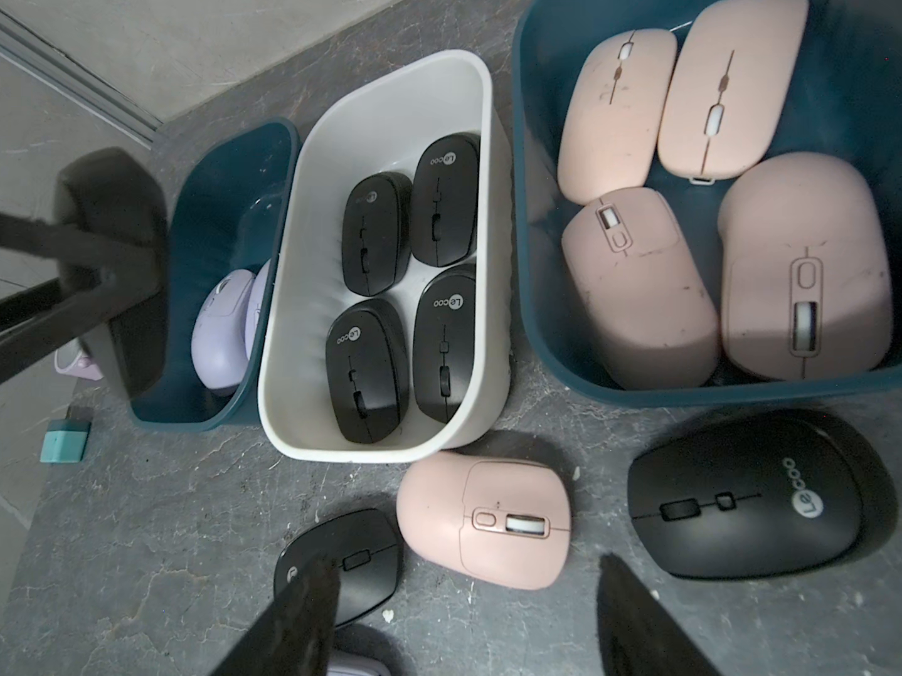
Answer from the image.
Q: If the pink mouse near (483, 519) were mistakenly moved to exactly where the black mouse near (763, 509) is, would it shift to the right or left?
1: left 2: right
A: 2: right
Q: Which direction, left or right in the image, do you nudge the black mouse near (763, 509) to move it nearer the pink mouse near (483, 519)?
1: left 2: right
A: 1: left
